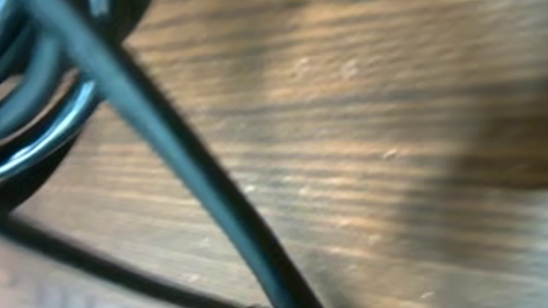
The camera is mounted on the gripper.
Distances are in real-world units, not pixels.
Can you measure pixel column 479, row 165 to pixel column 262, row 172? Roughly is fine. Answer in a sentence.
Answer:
Measured point to point, pixel column 479, row 165 and pixel column 262, row 172 are 6 centimeters apart.
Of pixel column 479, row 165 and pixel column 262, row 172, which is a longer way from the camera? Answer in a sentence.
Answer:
Between pixel column 479, row 165 and pixel column 262, row 172, the greater distance from the camera belongs to pixel column 262, row 172.
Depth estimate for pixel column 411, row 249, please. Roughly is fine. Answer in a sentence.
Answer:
Relative to the camera, pixel column 411, row 249 sits at a depth of 13 centimeters.
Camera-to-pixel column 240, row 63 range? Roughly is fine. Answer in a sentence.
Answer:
The estimated depth of pixel column 240, row 63 from the camera is 14 centimeters.
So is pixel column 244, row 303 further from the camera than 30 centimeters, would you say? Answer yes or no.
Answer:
No
